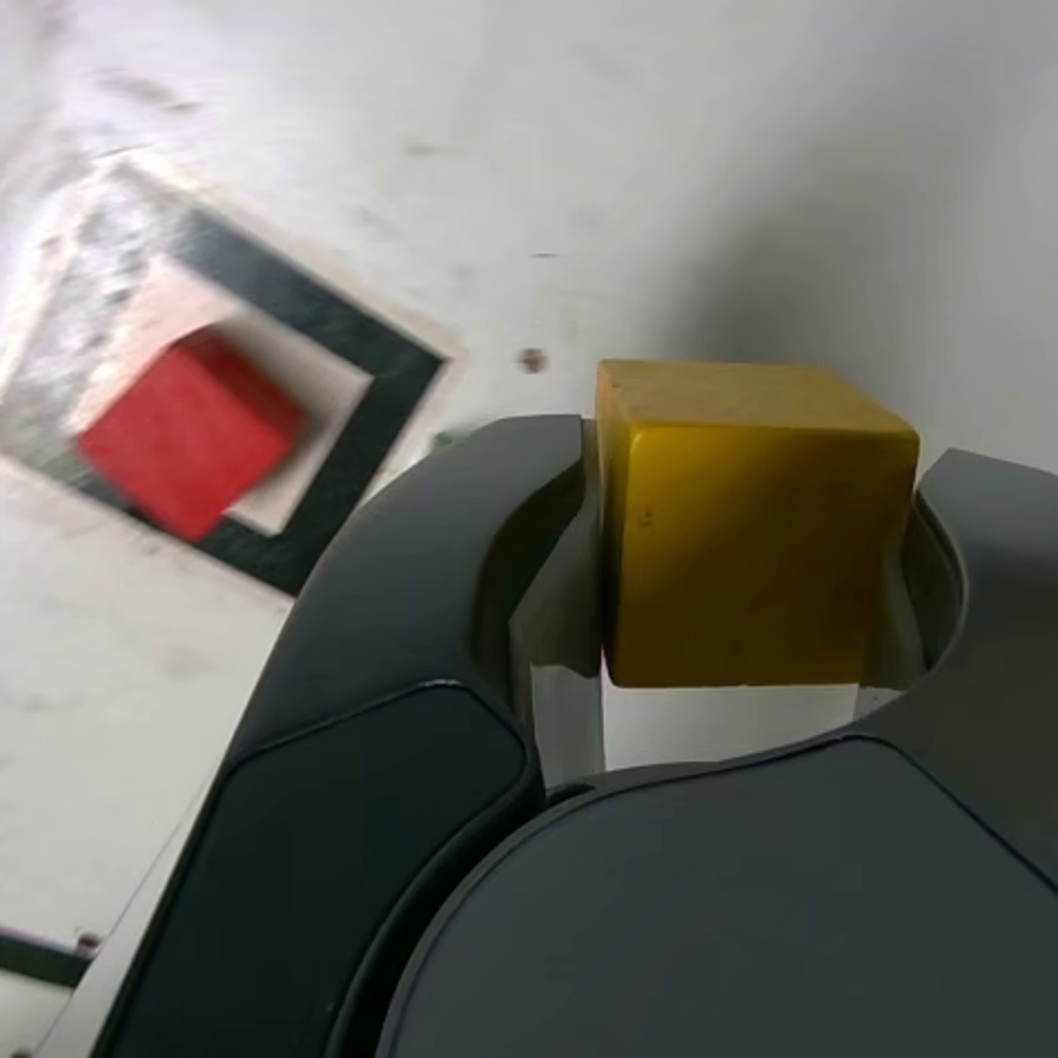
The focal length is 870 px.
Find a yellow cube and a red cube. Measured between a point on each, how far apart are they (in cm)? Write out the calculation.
Yellow cube: pixel (751, 522), depth ≈ 10.3 cm
Red cube: pixel (181, 430), depth ≈ 23.7 cm
Offset in the image plane ≈ 13.1 cm
Depth offset = 23.7 − 10.3 = 13.4 cm
Straight-line distance = √(offset in the image plane² + depth offset²) = √(13.1² + 13.4²) = 18.7 cm
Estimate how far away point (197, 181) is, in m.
0.249
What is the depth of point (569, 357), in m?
0.283
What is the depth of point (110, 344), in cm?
26.0
